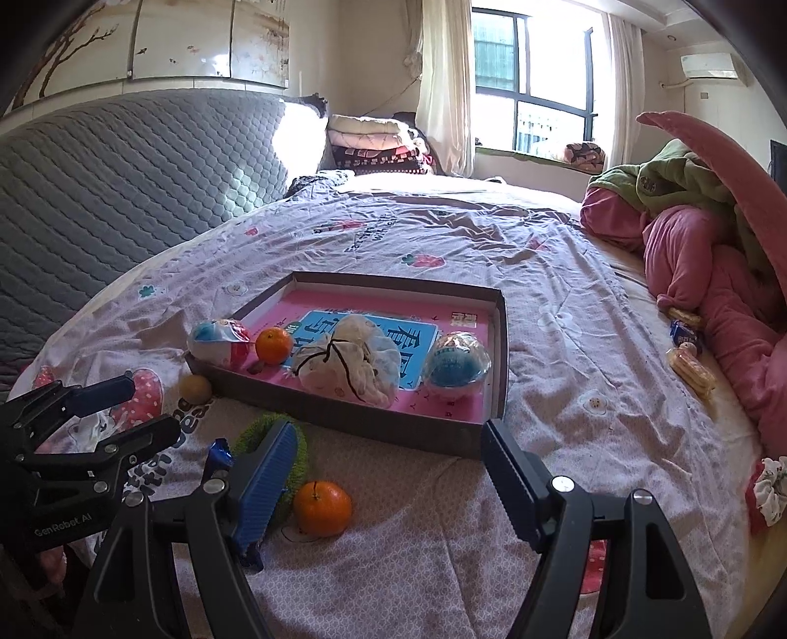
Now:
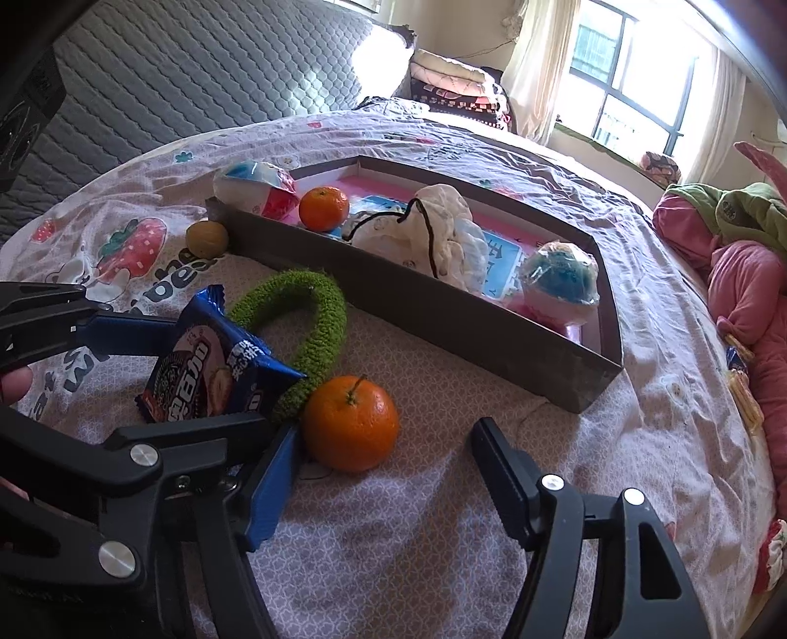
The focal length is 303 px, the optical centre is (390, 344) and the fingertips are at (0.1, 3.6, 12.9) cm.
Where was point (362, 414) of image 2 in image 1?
[326, 503]
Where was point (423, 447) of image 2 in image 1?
[372, 509]
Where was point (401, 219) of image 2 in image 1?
[326, 359]
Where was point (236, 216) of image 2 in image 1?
[212, 371]
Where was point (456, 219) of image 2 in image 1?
[367, 342]
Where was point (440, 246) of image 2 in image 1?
[355, 375]
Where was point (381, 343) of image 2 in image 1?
[334, 448]
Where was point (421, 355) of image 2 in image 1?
[361, 451]
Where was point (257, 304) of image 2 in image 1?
[248, 442]
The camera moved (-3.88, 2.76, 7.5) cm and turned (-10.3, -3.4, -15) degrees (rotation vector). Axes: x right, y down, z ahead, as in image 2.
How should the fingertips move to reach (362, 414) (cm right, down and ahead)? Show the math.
In image 1: (326, 503)
Lens distortion: too large to triangulate
Depth by eye: about 10.4 cm
Right of the camera = (x - centre x) * depth / focal length = (362 - 390) * 10.4 / 303 = -1.0 cm
Down from the camera = (y - centre y) * depth / focal length = (414 - 344) * 10.4 / 303 = 2.4 cm
From the fingertips = (right, down, depth) - fingertips = (-1.0, 2.4, 10.4) - (0.1, 3.6, 12.9) = (-1.1, -1.2, -2.5) cm
Would the fingertips close on that exact spot? maybe
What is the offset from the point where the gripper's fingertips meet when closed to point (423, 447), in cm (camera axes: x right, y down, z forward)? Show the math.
In image 1: (372, 509)
Lens distortion: too large to triangulate
Depth by eye: about 11.9 cm
Right of the camera: about 1.3 cm
Down from the camera: about 4.2 cm
From the fingertips = (right, down, depth) - fingertips = (1.3, 4.2, 11.9) - (0.1, 3.6, 12.9) = (1.2, 0.6, -1.0) cm
Would the fingertips close on that exact spot? yes
